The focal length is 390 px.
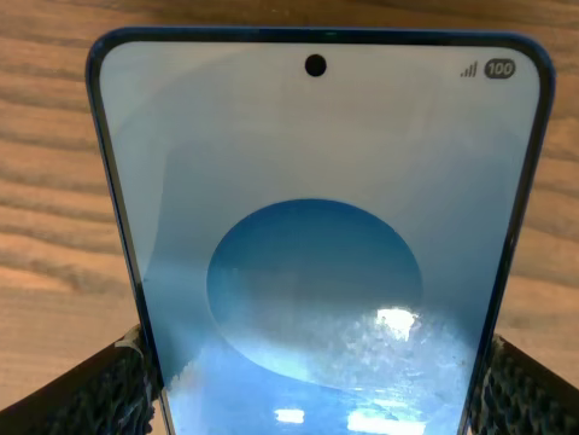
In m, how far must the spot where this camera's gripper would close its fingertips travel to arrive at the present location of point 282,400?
0.014

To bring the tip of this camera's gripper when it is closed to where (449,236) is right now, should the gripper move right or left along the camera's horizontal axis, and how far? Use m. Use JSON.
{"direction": "right", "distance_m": 0.025}

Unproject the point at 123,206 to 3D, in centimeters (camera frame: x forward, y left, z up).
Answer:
(8.0, 3.3, 0.2)

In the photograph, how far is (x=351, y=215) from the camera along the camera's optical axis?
0.251ft

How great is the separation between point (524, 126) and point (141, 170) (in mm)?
70

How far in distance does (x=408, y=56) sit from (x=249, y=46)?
2.6 centimetres

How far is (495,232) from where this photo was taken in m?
0.075

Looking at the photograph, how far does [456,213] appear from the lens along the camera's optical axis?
0.242 feet

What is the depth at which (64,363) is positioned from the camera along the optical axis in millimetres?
150

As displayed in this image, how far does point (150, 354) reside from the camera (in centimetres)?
9.5

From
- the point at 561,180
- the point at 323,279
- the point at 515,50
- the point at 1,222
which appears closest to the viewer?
the point at 515,50

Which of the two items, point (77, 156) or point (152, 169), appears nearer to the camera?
point (152, 169)

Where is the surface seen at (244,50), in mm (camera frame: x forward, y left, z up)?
(66, 7, 28)

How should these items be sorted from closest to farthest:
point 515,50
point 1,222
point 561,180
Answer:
point 515,50
point 561,180
point 1,222

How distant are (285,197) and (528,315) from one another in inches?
4.01

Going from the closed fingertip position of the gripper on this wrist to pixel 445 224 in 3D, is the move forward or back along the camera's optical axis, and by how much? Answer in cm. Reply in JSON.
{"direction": "back", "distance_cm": 2.0}

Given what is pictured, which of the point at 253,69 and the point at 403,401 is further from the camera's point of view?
the point at 403,401

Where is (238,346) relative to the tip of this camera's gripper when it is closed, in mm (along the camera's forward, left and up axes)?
(-4, 18, 4)

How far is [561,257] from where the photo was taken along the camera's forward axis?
117mm

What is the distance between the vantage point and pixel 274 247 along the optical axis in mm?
81

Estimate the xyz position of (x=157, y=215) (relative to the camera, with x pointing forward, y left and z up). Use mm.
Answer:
(80, 26, 0)

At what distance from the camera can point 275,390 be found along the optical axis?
0.315 ft

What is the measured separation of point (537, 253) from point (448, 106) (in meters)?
0.079

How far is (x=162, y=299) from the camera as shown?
0.088m

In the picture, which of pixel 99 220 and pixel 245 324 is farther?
pixel 99 220

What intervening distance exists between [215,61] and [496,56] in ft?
0.153
